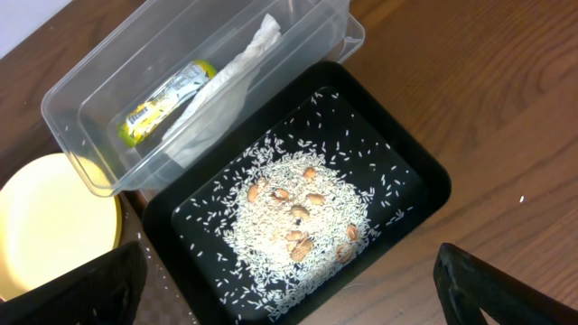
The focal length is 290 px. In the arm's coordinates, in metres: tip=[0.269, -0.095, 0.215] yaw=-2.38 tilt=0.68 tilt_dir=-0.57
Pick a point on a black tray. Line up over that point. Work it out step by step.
Black tray: pixel (326, 93)
Where the gripper would land: (326, 241)
Error right in the image ≈ 0.003 m
Error up in the image ≈ 0.166 m
Image right, in the arm's axes = (cos(yaw), sin(yaw)) = (cos(-2.38), sin(-2.38)) = (-0.724, -0.690)
Image up, in the arm's axes = (-sin(yaw), cos(yaw)) = (0.690, -0.724)
Move = error right × image right + error up × image up = 0.003 × (-0.724, -0.690) + 0.166 × (0.690, -0.724) = (0.112, -0.122) m
New position = tip + move = (0.269, -0.095) + (0.112, -0.122) = (0.381, -0.217) m
Length of the move = √(0.112² + (-0.122)²) = 0.166 m
Lined up before the move (within 0.02 m)? 0.166 ≥ 0.02, so no
